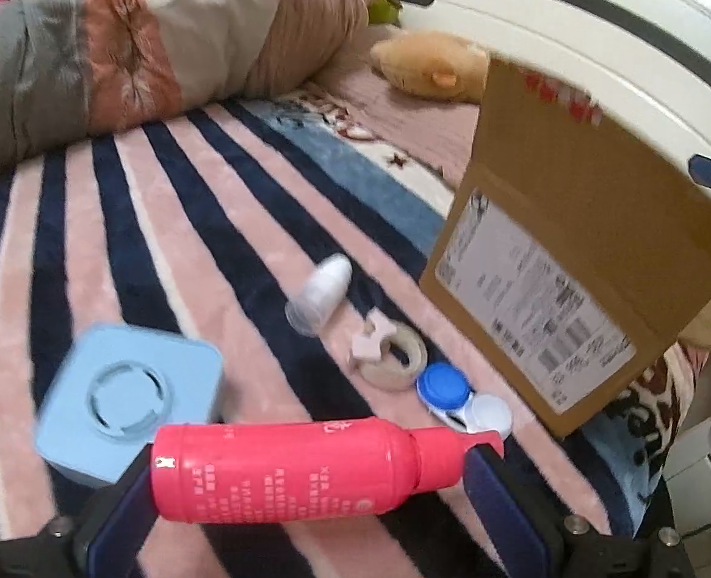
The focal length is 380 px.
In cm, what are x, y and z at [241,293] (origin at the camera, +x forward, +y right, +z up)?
(23.5, -7.4, -0.2)

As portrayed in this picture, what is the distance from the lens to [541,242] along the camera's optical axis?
184 mm

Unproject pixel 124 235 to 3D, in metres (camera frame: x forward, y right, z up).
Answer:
(0.255, -0.180, 0.048)

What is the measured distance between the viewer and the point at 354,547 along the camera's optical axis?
0.138 m

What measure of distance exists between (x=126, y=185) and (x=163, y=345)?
9.39 inches

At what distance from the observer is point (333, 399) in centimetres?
19.5

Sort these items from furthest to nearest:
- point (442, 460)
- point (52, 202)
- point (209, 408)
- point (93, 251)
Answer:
1. point (52, 202)
2. point (93, 251)
3. point (209, 408)
4. point (442, 460)

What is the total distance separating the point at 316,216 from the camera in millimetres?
322

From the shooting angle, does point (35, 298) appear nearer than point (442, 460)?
No

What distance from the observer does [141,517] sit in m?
0.073

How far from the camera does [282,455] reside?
98 mm

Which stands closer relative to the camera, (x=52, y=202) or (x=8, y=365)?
(x=8, y=365)

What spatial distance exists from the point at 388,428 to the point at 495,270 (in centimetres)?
13.9

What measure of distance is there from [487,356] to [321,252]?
143 millimetres

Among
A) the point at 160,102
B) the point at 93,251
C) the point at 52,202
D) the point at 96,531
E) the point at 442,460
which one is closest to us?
the point at 96,531

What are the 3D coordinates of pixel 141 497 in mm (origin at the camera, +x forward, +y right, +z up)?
(75, -56, -54)

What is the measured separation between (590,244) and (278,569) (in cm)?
20.8

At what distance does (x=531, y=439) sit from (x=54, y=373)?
0.291 metres

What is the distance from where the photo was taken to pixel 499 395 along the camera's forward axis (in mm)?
225

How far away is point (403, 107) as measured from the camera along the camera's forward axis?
19.23 inches

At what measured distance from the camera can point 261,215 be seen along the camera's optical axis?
12.05 inches

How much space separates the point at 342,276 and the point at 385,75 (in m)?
0.388

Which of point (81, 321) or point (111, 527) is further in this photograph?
point (81, 321)
